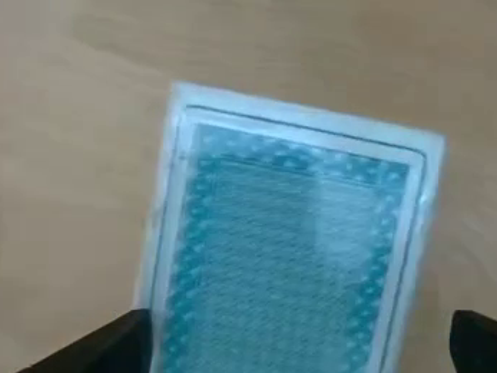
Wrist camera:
Query: Specify the displacement of the fingertips to the teal-backed card at x=291, y=276, resolved along the gripper's left-right, up-down and forward-back axes. (in cm) A rough figure will do.
Result: Left: 0 centimeters, up: 1 centimeter and forward: 1 centimeter
